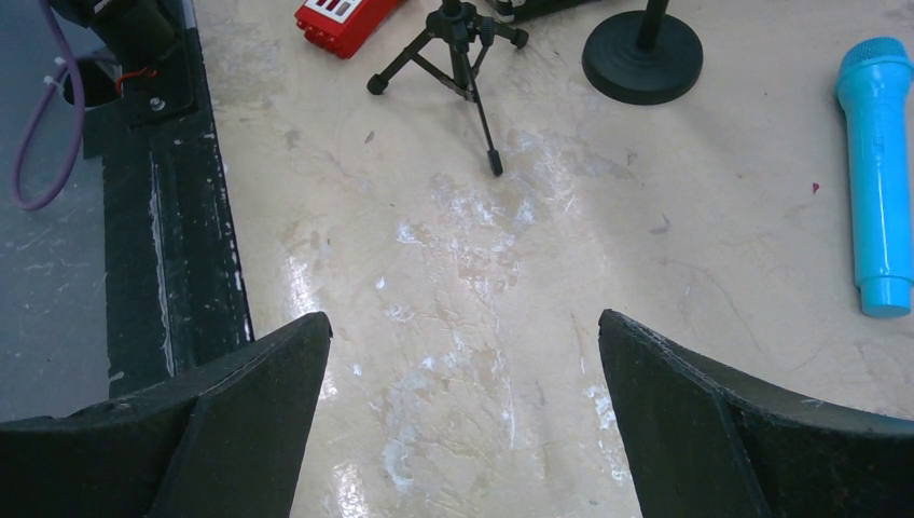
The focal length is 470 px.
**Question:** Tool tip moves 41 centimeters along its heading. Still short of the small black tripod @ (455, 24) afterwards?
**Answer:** No.

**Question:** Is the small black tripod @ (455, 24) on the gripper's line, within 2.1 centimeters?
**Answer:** Yes.

